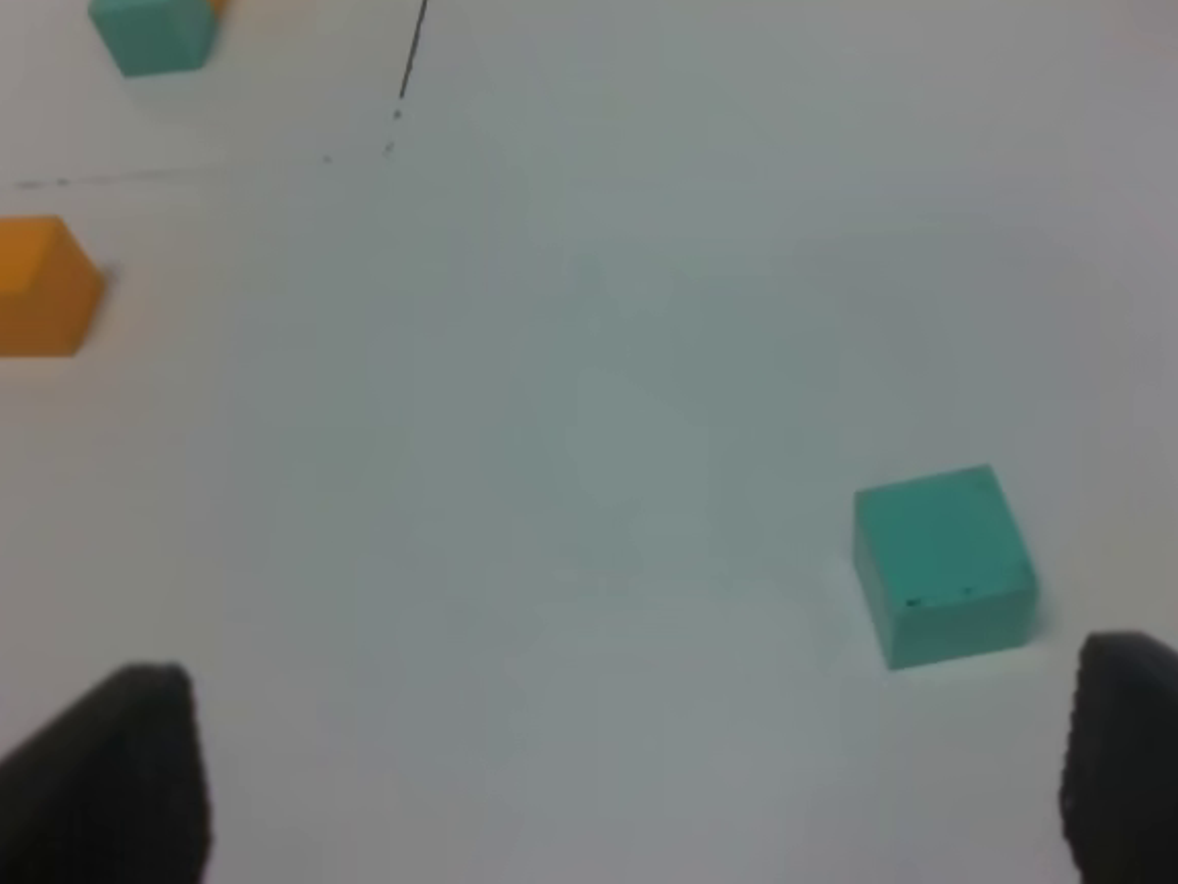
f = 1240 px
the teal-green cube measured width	48mm
